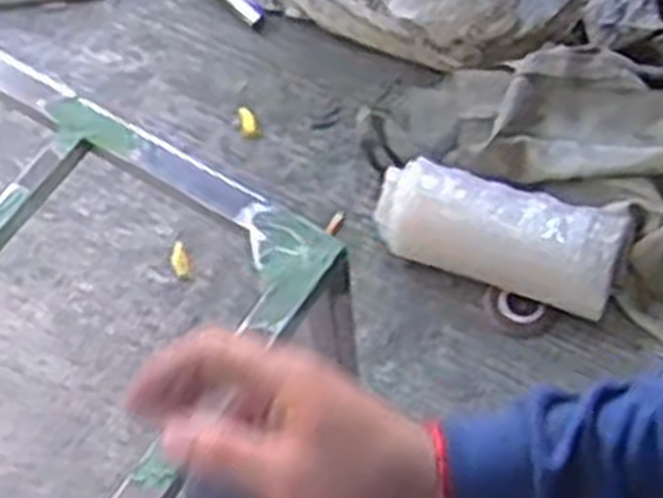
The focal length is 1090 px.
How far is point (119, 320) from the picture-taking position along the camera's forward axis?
49.41 inches

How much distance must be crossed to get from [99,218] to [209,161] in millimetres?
158

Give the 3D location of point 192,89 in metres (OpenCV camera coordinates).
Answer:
(-0.183, -0.210, 1.439)

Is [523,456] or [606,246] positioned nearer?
[523,456]

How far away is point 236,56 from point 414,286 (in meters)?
0.425

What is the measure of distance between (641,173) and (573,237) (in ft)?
0.424

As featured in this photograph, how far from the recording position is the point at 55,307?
1262 millimetres

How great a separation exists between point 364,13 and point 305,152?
0.204 metres

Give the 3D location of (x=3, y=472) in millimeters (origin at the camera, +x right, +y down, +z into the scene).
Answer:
(-345, 235, 1150)

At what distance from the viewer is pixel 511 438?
1.593 ft

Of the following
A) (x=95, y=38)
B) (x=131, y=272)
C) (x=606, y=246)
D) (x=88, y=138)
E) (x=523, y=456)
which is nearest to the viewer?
(x=523, y=456)

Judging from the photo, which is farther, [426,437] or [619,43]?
[619,43]

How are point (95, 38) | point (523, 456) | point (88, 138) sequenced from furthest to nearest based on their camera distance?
1. point (95, 38)
2. point (88, 138)
3. point (523, 456)

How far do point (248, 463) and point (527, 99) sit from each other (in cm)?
86.6

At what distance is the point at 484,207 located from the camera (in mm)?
1204

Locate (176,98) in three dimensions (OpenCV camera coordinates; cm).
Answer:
(-20.5, -19.8, 143.6)

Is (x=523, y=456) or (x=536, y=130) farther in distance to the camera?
(x=536, y=130)

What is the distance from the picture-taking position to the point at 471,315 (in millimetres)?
1231

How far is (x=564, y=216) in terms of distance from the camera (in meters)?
1.189

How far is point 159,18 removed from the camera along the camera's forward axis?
1.502m

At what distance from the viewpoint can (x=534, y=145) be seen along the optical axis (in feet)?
4.137

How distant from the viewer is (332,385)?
0.496 metres

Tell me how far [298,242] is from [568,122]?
0.622 metres
